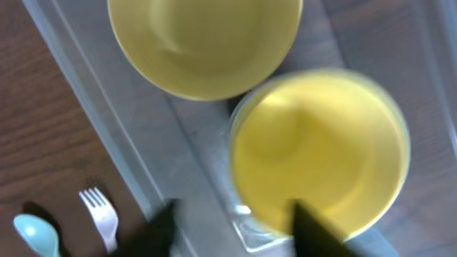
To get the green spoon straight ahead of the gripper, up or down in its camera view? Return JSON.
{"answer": "down"}

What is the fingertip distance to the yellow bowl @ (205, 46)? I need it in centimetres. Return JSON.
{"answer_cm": 13.9}

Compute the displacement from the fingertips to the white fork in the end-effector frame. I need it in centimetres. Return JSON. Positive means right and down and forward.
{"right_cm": -13.2, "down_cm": 11.0, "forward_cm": 10.6}

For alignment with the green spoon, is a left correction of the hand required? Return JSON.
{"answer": true}

